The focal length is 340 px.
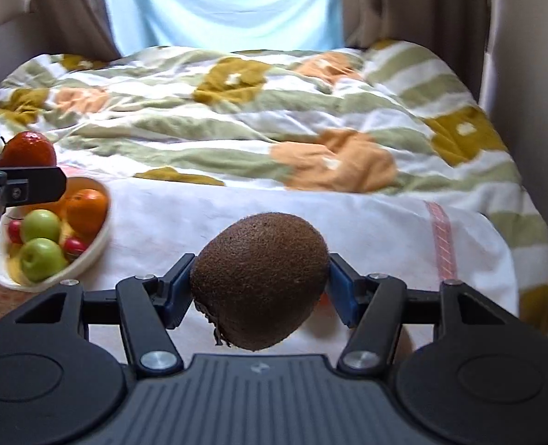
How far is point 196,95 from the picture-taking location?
989 mm

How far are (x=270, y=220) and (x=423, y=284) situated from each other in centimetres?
24.9

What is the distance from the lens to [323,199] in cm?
41.5

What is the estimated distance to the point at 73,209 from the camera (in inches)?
14.23

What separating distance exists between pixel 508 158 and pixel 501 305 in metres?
0.511

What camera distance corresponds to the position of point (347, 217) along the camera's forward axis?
389 mm

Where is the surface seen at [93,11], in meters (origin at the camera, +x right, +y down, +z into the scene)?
(-0.850, -0.969, 1.233)

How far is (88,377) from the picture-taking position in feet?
0.164

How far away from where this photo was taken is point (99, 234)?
348 mm

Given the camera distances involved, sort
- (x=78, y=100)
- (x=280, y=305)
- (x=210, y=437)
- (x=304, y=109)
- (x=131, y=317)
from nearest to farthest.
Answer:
(x=210, y=437)
(x=131, y=317)
(x=280, y=305)
(x=304, y=109)
(x=78, y=100)

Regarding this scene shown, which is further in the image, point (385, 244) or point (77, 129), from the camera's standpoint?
point (77, 129)

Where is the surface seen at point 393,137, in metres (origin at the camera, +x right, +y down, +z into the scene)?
(0.276, -0.188, 0.742)

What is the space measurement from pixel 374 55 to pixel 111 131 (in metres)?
0.906

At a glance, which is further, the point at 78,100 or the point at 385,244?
the point at 78,100

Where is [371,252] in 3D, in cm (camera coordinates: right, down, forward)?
(10.2, 3.2, 35.2)

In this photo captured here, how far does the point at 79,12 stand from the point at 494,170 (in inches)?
68.53

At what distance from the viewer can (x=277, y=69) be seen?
37.33 inches

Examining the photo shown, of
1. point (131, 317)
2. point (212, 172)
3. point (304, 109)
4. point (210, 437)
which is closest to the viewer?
point (210, 437)

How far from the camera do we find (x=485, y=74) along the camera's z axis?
1104 millimetres

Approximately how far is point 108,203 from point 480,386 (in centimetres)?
41.3

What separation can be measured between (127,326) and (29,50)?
179.8 centimetres

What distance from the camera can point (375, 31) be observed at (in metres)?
1.056

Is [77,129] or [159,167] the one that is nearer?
[159,167]
